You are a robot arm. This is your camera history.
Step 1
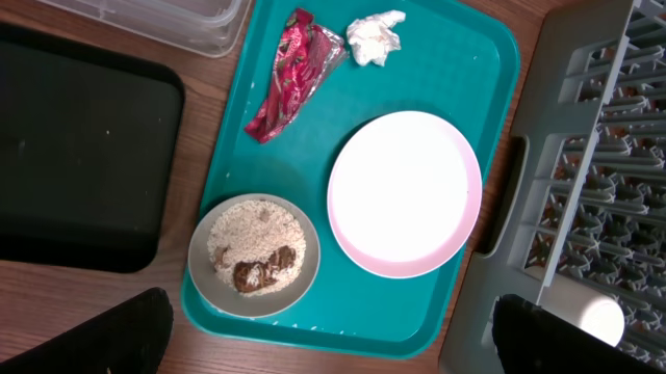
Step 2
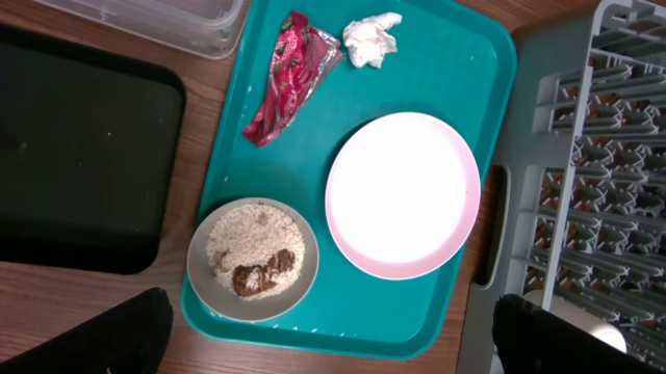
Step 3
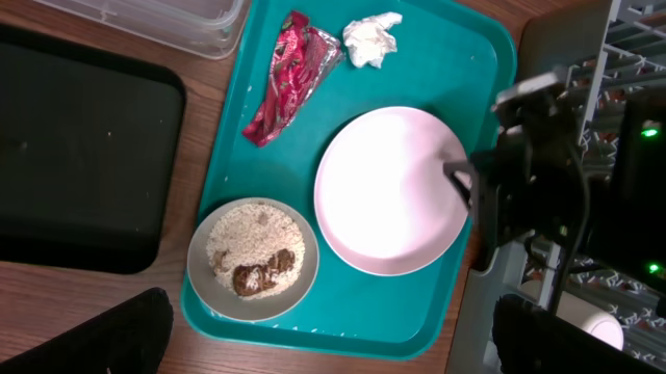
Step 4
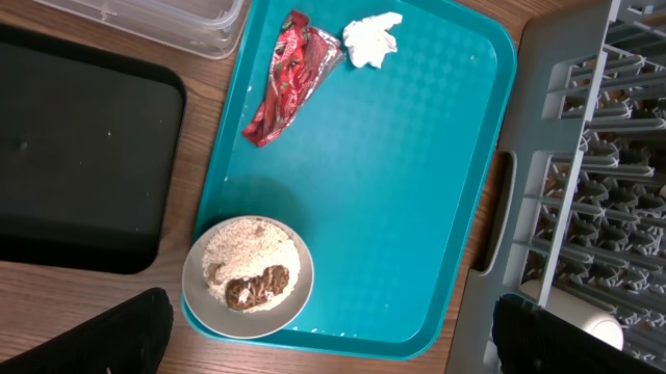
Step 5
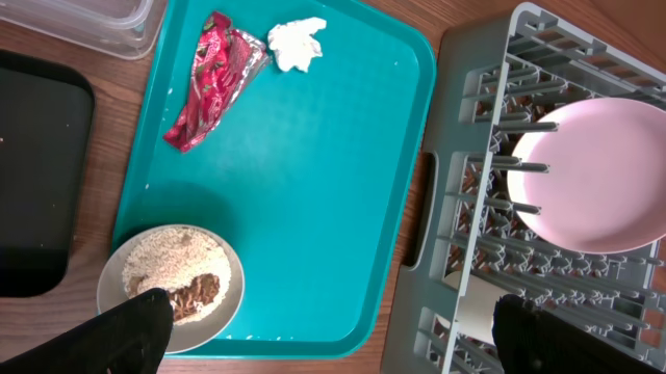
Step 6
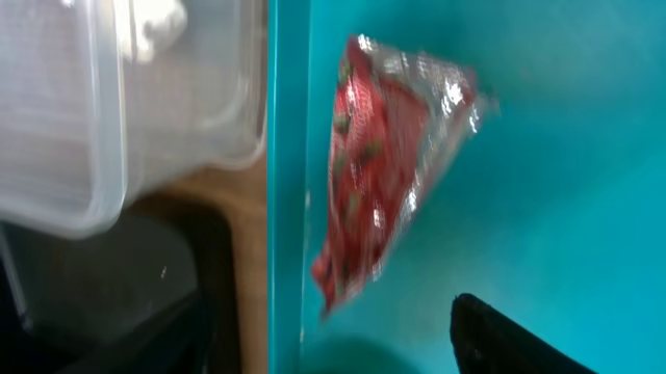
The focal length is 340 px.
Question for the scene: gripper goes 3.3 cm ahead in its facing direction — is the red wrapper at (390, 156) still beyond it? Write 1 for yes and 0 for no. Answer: 1
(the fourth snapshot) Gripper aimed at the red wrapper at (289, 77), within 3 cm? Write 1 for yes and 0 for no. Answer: 0
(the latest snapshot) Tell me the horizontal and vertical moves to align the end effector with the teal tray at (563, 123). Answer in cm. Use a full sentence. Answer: Lining up the fingers on the teal tray at (563, 123) means moving them 10 cm right and 3 cm up.
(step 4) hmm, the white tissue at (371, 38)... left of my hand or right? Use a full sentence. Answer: To reach the white tissue at (371, 38), the hand has to go right.
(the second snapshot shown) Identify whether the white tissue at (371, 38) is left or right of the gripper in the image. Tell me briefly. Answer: The white tissue at (371, 38) lies to the gripper's right.
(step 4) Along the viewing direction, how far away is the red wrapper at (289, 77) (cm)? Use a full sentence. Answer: The range from the camera to the red wrapper at (289, 77) is 33 cm.
